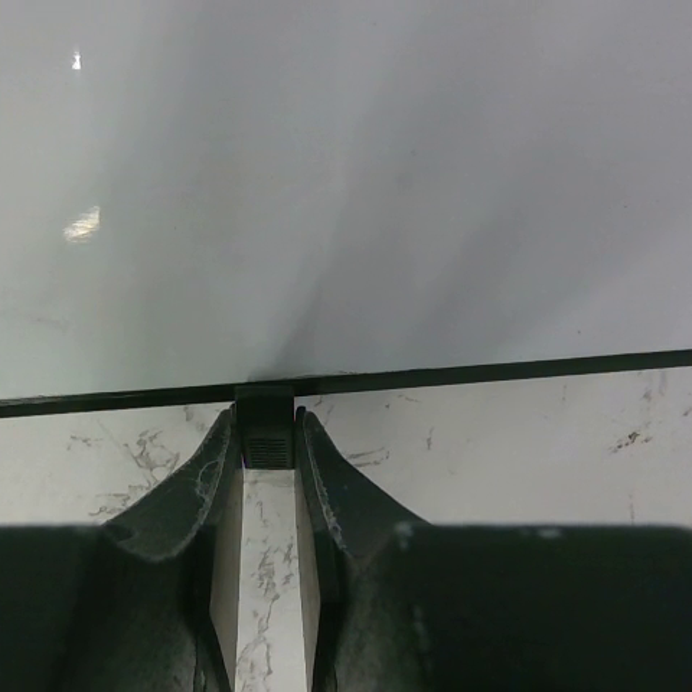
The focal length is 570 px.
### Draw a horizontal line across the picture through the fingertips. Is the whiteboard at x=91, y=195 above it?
yes

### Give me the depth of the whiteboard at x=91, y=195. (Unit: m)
0.146 m

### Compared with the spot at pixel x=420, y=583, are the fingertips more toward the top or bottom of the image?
top

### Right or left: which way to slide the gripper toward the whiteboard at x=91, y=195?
left

